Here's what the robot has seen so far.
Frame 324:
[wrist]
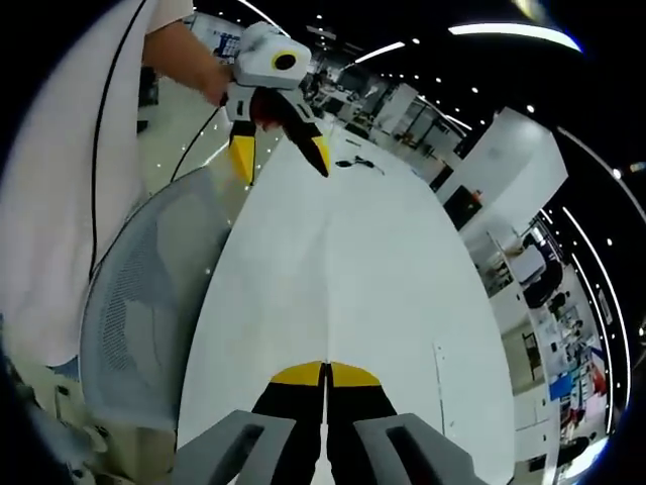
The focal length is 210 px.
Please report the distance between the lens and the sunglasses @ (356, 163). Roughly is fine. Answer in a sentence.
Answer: Along the camera's viewing axis, the sunglasses @ (356, 163) are 1058 millimeters out.
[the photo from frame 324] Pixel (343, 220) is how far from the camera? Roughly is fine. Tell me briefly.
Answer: Judging by eye, pixel (343, 220) is 660 millimeters from the camera.
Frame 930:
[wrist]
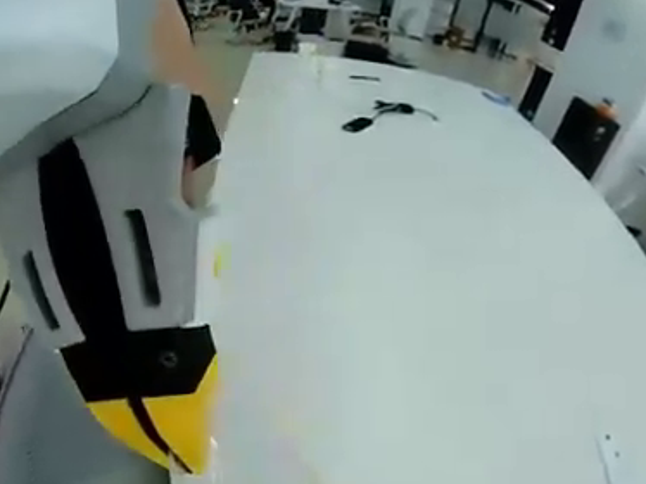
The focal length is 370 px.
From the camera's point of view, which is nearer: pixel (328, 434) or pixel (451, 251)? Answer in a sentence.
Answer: Looking at pixel (328, 434) and pixel (451, 251), the camera sits closer to pixel (328, 434).
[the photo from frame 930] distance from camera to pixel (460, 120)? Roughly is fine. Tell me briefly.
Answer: The range from the camera to pixel (460, 120) is 1137 millimeters.
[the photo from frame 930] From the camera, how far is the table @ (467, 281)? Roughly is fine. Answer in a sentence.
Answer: The table @ (467, 281) has a depth from the camera of 553 millimeters.
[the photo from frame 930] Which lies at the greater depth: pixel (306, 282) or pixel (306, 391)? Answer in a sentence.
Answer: Ranking pixel (306, 282) and pixel (306, 391) by depth, the farther comes out as pixel (306, 282).
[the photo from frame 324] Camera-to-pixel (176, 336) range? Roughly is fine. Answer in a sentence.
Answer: Relative to the camera, pixel (176, 336) sits at a depth of 274 millimeters.
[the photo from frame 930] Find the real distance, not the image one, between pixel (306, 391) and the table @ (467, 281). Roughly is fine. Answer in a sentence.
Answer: Pixel (306, 391) and the table @ (467, 281) sit about 322 millimeters from each other.
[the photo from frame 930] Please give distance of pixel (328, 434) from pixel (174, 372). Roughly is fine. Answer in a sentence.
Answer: Measured point to point, pixel (328, 434) and pixel (174, 372) are 310 millimeters apart.
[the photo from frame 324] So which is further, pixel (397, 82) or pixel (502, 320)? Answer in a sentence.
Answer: Between pixel (397, 82) and pixel (502, 320), the one lying at greater depth is pixel (397, 82).
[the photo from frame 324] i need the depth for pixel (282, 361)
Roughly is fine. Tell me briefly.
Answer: Pixel (282, 361) appears at a camera distance of 332 millimeters.
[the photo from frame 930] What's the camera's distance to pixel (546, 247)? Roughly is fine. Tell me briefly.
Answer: Along the camera's viewing axis, pixel (546, 247) is 673 millimeters out.
